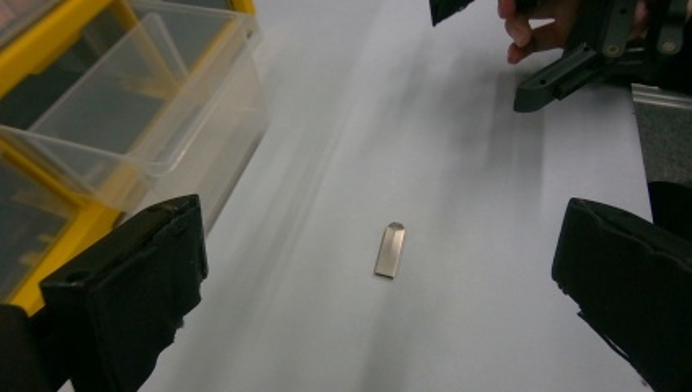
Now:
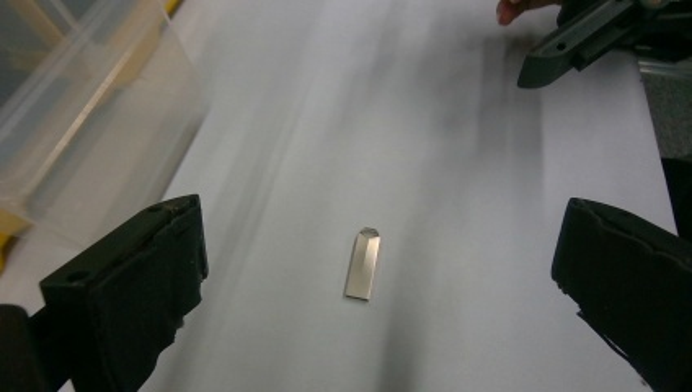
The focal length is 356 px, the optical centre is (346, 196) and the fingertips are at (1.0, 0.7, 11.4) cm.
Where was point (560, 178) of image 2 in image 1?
[558, 189]
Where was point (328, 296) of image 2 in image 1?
[361, 273]
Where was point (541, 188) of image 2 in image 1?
[540, 197]
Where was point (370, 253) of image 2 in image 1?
[396, 242]
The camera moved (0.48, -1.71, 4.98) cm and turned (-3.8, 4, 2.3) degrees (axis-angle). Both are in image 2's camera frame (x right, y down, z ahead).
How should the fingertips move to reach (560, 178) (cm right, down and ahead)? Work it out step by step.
Same point in image 1: (558, 189)
Lens distortion: small
Without the rotation = (558, 189) rotated by (3.8, -4, -2.3) degrees = (526, 158)
Parallax in x = 526 - 560 = -34 px
Pixels from centre = 526 - 346 = 180 px
Depth = (focal length * move right - pixels from centre * move ahead) / parallax = (356 * 0.48 - 180 * 4.98) / (-34) = (170.88 - 896.4) / (-34) = -725.52 / (-34) = 21.3 cm
Right of the camera ~ 13.0 cm
Down from the camera ~ -1.1 cm
Offset = (right, down, depth) - fingertips = (13.0, -1.1, 21.3) - (1.0, 0.7, 11.4) = (12.0, -1.8, 9.9) cm
Would closing now pinch that exact spot? no
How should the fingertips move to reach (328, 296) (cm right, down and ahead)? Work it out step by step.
Same point in image 1: (361, 273)
Lens distortion: small
Without the rotation = (361, 273) rotated by (3.8, -4, -2.3) degrees = (339, 248)
Parallax in y = 248 - 296 = -48 px
Pixels from centre = 248 - 196 = 52 px
Depth = (focal length * move down - pixels from centre * move ahead) / parallax = (356 * (-1.71) - 52 * 4.98) / (-48) = (-608.76 - 258.96) / (-48) = -867.72 / (-48) = 18.1 cm
Right of the camera = (x - centre x) * depth / focal length = (328 - 346) * 18.1 / 356 = -0.9 cm
Down from the camera = (y - centre y) * depth / focal length = (296 - 196) * 18.1 / 356 = 5.1 cm
Offset = (right, down, depth) - fingertips = (-0.9, 5.1, 18.1) - (1.0, 0.7, 11.4) = (-1.9, 4.4, 6.7) cm
Would closing now pinch that exact spot? no
